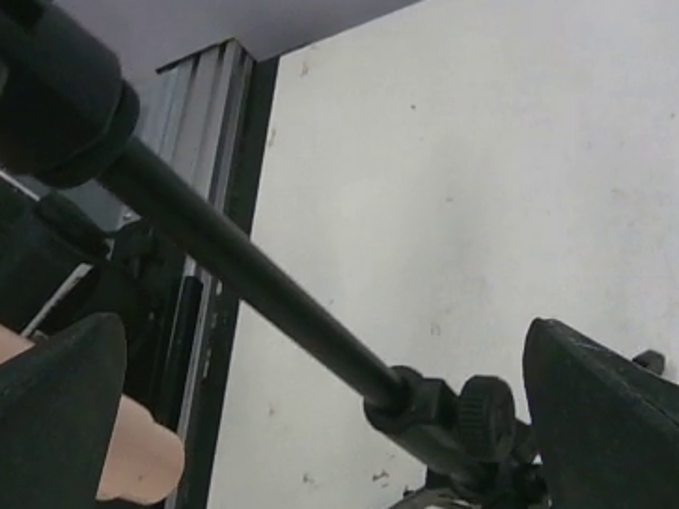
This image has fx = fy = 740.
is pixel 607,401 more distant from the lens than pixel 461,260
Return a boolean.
False
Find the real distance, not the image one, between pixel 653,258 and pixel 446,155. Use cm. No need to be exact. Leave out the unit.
15
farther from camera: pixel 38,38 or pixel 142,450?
pixel 142,450
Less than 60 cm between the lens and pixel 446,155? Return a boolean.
True
